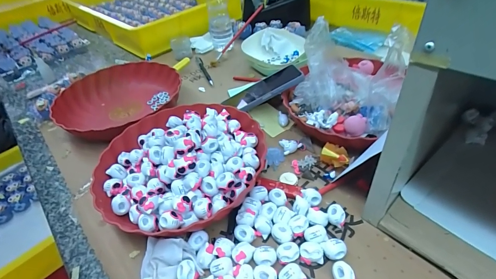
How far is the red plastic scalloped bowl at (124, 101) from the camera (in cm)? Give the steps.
Edge pixels: (62, 128), (173, 67)
Physical span parallel to the image plane ≈ 25.6 cm
Apparent span = √((173 - 62)² + (128 - 67)²) = 127 px
Focal length ≈ 280 px
Depth = focal length · physical span / apparent span = 280 · 25.6 / 127 = 56.4 cm
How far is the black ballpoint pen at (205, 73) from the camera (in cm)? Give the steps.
Edge pixels: (196, 56), (212, 86)
Physical span parallel to the image plane ≈ 8.2 cm
Apparent span = √((212 - 196)² + (86 - 56)²) = 34 px
Depth = focal length · physical span / apparent span = 280 · 8.2 / 34 = 67.5 cm
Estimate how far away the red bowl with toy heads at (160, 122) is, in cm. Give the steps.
Edge pixels: (93, 168), (263, 168)
Physical span parallel to the image plane ≈ 24.5 cm
Apparent span = 263 - 93 = 170 px
Depth = focal length · physical span / apparent span = 280 · 24.5 / 170 = 40.4 cm
